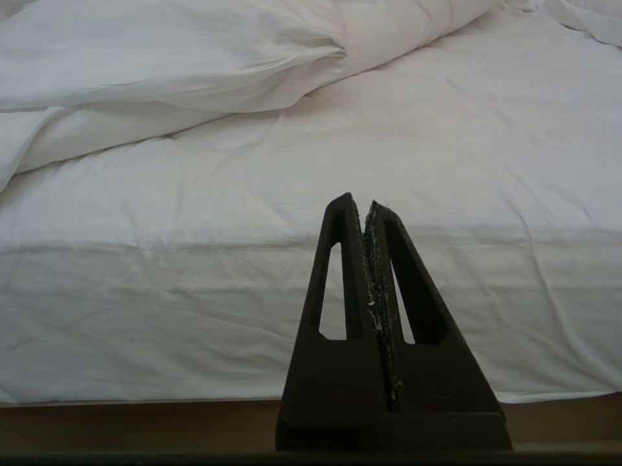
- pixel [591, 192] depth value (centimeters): 39.1
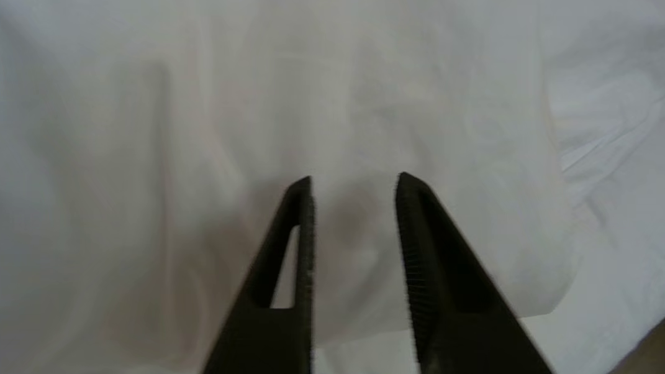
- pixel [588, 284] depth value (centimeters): 34.7
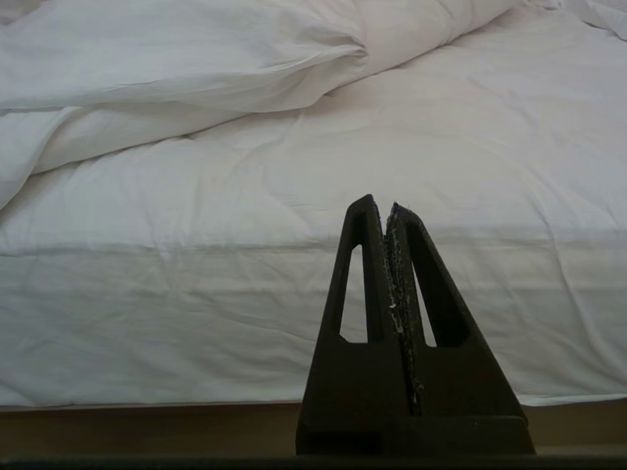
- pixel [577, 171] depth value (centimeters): 39.7
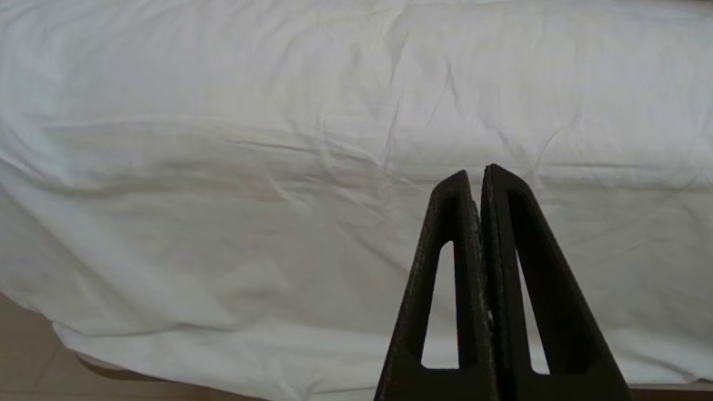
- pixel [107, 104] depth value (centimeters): 45.5
